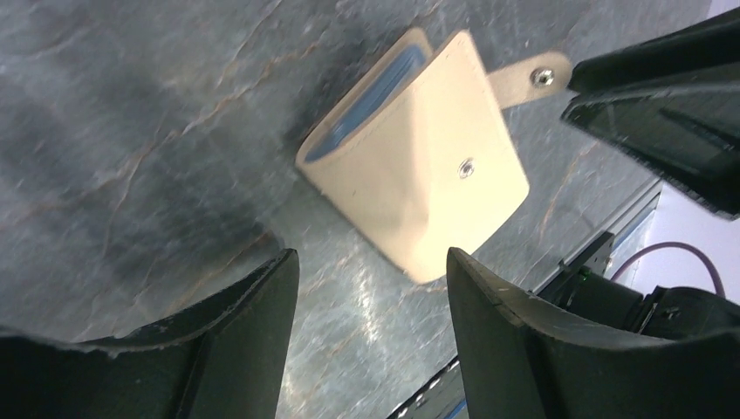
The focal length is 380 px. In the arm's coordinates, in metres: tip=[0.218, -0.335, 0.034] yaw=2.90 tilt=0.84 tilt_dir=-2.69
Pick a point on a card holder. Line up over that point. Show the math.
Card holder: pixel (407, 157)
Where the gripper would land: (332, 235)
Offset right in the picture ≈ 0.015 m
Offset up in the picture ≈ 0.039 m
Picture right, in the arm's axes = (cos(yaw), sin(yaw)) = (cos(2.90), sin(2.90)) = (-0.971, 0.239)
Picture up, in the arm's axes = (-sin(yaw), cos(yaw)) = (-0.239, -0.971)
Move = offset right · picture right + offset up · picture up = 0.015 · (-0.971, 0.239) + 0.039 · (-0.239, -0.971) = (-0.024, -0.034) m
Goal = tip + move = (0.218, -0.335) + (-0.024, -0.034) = (0.194, -0.369) m
Length of the move = √((-0.024)² + (-0.034)²) = 0.042 m
Lined up before moving (within 0.02 m)? 0.042 ≥ 0.02, so no
